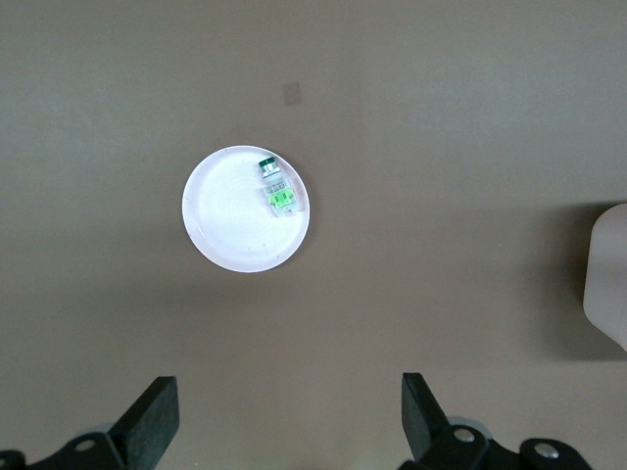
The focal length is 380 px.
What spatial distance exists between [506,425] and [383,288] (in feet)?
1.051

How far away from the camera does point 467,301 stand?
1.919ft

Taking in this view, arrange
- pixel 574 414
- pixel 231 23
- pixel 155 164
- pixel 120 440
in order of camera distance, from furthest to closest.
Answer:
pixel 574 414, pixel 155 164, pixel 231 23, pixel 120 440

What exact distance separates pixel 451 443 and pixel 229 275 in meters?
0.511

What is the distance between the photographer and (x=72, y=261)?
584mm

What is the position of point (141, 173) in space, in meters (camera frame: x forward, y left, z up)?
(0.555, 0.257, 0.096)

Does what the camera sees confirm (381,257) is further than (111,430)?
Yes

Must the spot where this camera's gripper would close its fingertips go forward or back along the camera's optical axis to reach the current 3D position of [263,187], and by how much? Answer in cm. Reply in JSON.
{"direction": "forward", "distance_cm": 38.8}

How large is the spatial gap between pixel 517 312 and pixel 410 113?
348 mm

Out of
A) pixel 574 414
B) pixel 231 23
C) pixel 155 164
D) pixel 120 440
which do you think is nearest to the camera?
pixel 120 440

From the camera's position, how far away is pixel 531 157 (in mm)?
539

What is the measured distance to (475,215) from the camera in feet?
1.830

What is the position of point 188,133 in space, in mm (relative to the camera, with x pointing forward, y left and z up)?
(542, 183, 151)

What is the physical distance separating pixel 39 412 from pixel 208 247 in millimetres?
424

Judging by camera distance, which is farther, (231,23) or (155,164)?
(155,164)

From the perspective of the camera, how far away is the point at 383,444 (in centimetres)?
63.8

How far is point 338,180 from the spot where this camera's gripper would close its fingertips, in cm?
41.6

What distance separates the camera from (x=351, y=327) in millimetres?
597

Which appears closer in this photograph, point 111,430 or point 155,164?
point 111,430

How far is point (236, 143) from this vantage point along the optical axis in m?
0.544

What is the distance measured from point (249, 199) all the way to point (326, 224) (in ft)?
0.393

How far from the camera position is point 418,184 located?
0.550 meters

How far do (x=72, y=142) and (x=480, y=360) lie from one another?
0.706 meters

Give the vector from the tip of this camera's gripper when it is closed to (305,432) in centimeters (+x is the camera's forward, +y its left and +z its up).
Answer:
(47.3, 0.9, -26.4)

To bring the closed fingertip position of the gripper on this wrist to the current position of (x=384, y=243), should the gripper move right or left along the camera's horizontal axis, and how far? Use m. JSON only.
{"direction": "right", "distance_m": 0.112}

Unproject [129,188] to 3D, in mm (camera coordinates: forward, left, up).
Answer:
(560, 277, 75)

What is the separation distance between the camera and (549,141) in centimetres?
53.4
